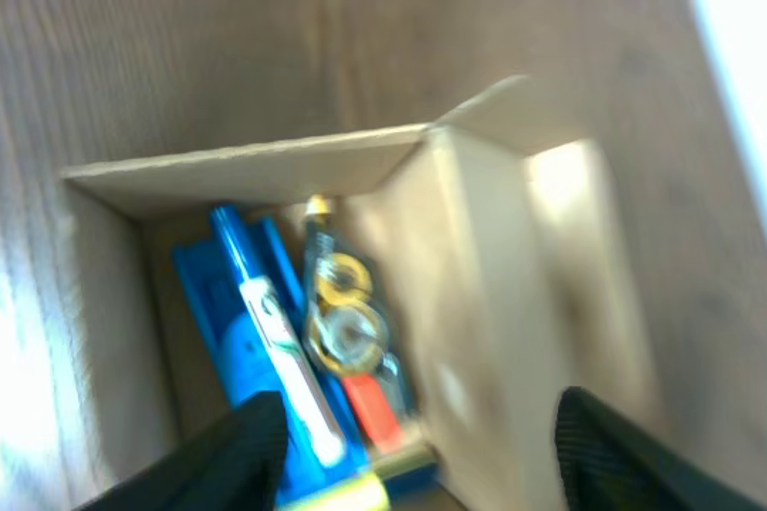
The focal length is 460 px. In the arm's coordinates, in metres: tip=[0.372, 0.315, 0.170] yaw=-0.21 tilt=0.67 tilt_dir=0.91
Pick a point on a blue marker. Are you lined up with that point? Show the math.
Blue marker: at (253, 281)
Spot straight below the gripper: (324, 366)
Offset right in the image ≈ -0.035 m
Offset up in the image ≈ 0.041 m
Image right, in the arm's axes = (cos(yaw), sin(yaw)) = (cos(-0.21), sin(-0.21)) = (0.978, -0.208)
Image up, in the arm's axes = (-sin(yaw), cos(yaw)) = (0.208, 0.978)
Move = offset right * image right + offset up * image up = -0.035 * (0.978, -0.208) + 0.041 * (0.208, 0.978) = (-0.026, 0.047) m
Target = tip + move = (0.372, 0.315) + (-0.026, 0.047) = (0.346, 0.362) m
Length of the move = sqrt((-0.026)^2 + 0.047^2) = 0.054 m
Lined up (within 0.02 m)? 0.054 >= 0.02, so no
